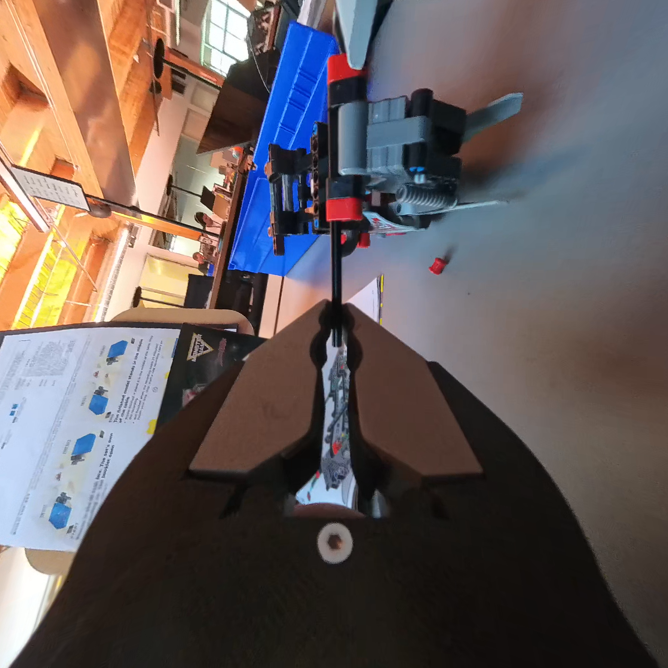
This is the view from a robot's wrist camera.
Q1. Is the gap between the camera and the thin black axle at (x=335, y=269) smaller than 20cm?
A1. Yes.

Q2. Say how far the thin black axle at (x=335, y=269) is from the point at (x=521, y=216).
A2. Approx. 8.9cm.

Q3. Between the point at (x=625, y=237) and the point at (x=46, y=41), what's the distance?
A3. Approx. 570.0cm.

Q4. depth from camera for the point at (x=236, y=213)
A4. Approx. 193.8cm.

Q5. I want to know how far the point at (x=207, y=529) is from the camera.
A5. Approx. 5.2cm.

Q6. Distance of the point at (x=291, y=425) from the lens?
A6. Approx. 7.5cm.

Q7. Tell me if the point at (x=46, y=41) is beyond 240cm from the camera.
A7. Yes.

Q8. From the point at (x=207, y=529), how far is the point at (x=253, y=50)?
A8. Approx. 396.3cm.

